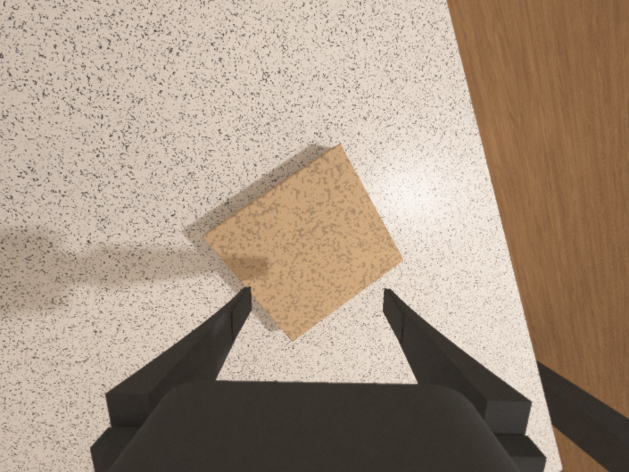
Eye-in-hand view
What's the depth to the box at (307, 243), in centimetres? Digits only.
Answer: 21.4
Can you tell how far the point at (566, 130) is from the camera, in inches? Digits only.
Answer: 41.9
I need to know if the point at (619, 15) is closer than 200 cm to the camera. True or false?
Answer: true
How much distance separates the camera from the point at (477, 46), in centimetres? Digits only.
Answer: 88.5
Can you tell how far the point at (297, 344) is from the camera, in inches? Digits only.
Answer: 10.4
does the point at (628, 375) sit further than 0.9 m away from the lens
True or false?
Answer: true
